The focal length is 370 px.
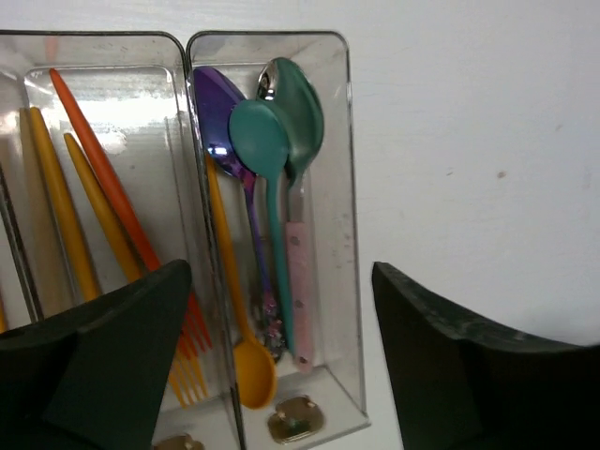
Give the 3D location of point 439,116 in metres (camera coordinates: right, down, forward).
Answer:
(0.110, -0.084, 0.275)

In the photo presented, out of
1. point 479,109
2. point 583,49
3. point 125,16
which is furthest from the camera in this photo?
point 583,49

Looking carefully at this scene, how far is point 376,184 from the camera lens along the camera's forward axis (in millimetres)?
270

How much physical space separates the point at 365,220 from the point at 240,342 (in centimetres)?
12.4

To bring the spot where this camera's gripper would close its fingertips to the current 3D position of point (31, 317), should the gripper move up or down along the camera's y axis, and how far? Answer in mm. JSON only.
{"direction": "down", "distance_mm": 21}

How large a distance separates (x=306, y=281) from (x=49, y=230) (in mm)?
157

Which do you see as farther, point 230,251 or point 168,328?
point 230,251

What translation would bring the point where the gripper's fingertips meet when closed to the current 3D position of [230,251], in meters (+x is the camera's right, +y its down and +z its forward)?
(-0.034, -0.002, 0.082)

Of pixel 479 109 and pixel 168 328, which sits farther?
pixel 479 109

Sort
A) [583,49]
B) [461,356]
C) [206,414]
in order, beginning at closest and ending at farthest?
[461,356] → [206,414] → [583,49]

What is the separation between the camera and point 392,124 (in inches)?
10.37

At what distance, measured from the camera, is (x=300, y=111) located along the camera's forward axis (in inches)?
8.30

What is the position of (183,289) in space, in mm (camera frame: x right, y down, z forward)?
(-42, 23, 141)

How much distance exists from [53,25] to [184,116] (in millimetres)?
75

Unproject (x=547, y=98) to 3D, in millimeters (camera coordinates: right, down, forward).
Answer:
(215, -110, 308)

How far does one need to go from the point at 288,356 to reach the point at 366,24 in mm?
238

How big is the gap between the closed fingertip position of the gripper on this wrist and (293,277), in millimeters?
99

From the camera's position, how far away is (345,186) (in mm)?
201

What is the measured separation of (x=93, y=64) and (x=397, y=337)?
0.651ft

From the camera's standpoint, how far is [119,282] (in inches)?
8.71

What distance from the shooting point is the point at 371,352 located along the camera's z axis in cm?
30.2

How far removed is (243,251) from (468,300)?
0.21 m

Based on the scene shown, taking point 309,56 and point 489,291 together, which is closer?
point 309,56

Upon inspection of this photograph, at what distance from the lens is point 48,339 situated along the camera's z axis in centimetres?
7.0

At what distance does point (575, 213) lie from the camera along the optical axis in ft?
1.15

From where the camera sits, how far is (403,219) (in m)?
0.28

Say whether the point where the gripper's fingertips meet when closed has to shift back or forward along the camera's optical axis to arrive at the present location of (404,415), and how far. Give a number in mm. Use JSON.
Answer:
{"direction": "back", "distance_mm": 45}
